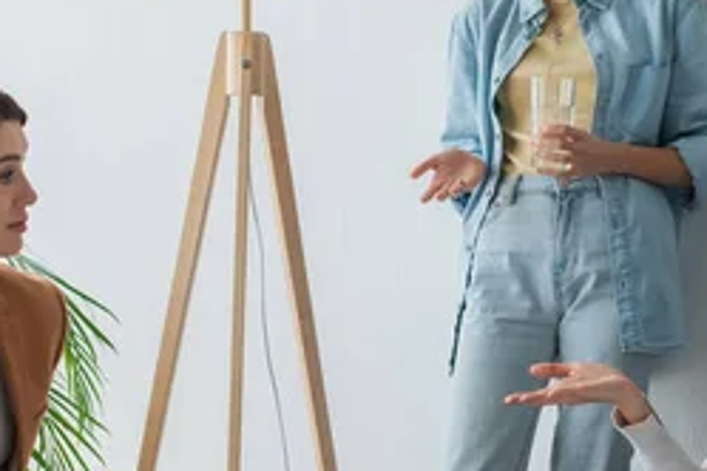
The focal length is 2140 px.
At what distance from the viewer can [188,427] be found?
4314 mm

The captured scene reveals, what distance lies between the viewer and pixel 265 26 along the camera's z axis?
4.18 m

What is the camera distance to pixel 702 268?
143 inches

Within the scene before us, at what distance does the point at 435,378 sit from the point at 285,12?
2.53ft

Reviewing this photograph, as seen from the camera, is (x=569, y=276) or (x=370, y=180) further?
(x=370, y=180)

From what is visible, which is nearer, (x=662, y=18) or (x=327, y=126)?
(x=662, y=18)

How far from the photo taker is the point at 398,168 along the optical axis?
13.2 ft

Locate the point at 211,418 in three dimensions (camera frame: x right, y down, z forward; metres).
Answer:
(-0.28, 0.37, 4.29)

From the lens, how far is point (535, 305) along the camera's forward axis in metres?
3.47

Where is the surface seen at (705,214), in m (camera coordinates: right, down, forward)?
(0.60, -0.04, 3.64)

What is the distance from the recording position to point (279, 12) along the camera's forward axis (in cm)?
416

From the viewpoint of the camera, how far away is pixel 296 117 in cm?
415

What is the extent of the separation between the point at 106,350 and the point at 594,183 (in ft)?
4.48

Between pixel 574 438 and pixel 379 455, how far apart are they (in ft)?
2.13

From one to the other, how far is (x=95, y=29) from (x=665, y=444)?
181 centimetres

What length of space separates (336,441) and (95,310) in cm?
62

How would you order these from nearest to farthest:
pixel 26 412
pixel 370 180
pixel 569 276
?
pixel 26 412 < pixel 569 276 < pixel 370 180

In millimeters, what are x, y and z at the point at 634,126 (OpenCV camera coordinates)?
(459, -179, 3476)

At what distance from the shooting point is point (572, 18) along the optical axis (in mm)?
3556

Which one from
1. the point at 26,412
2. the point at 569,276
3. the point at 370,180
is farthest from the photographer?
the point at 370,180

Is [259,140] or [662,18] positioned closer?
[662,18]

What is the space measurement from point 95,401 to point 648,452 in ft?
5.43

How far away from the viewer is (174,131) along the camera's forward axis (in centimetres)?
429
